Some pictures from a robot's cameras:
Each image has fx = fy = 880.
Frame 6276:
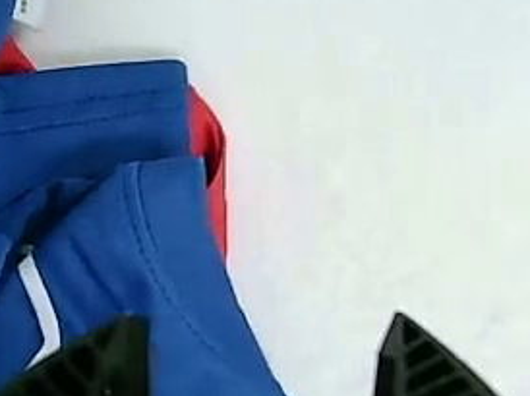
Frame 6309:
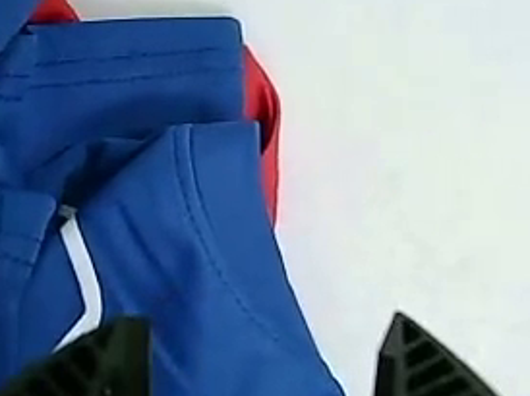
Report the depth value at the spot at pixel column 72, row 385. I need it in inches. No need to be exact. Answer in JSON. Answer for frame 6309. {"answer_in": 4}
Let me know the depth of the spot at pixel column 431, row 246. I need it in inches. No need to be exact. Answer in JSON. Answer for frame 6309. {"answer_in": 10}
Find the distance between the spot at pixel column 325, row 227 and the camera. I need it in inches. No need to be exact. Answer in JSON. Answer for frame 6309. {"answer_in": 10}
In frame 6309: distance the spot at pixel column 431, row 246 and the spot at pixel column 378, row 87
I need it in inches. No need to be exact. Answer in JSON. {"answer_in": 2}
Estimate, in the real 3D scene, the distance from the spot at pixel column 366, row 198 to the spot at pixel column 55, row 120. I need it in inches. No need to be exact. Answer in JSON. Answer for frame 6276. {"answer_in": 4}
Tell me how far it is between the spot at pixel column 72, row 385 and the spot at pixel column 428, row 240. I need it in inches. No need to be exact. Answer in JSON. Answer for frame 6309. {"answer_in": 6}
